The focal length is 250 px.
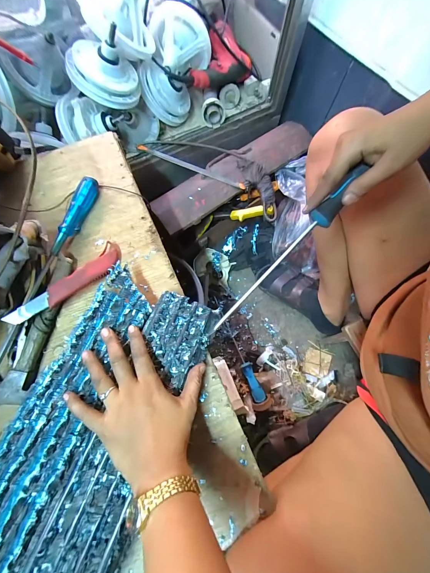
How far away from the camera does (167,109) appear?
585 mm

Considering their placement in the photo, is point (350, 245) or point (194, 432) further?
point (350, 245)

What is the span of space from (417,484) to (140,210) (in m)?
0.534

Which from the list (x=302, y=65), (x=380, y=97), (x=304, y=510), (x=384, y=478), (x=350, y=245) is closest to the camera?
(x=304, y=510)

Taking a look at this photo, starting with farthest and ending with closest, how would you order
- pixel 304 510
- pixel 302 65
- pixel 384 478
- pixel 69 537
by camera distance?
1. pixel 302 65
2. pixel 384 478
3. pixel 304 510
4. pixel 69 537

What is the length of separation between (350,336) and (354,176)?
364mm

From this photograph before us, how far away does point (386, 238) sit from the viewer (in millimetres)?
395

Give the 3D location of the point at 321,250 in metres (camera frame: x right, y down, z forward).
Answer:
(0.214, -0.073, 0.498)

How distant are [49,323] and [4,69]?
0.482 m

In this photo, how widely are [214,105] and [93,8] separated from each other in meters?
0.276

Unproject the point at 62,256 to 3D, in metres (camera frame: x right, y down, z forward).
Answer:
(-0.227, -0.044, 0.358)

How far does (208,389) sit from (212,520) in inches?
5.55

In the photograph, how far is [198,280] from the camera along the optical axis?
652mm

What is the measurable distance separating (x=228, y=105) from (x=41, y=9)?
42.6 centimetres

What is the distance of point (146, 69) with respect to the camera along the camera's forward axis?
21.39 inches

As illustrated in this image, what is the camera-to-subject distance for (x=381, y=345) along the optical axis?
0.360 m

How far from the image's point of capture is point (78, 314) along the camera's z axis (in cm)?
35.6

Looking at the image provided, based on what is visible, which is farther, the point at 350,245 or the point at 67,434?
the point at 350,245

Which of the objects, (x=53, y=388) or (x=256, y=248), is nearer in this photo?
(x=53, y=388)

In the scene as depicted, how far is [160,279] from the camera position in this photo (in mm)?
375

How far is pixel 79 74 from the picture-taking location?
44.9 centimetres

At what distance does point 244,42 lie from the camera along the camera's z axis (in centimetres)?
79.3

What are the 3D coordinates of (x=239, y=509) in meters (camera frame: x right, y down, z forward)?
(0.028, 0.265, 0.300)
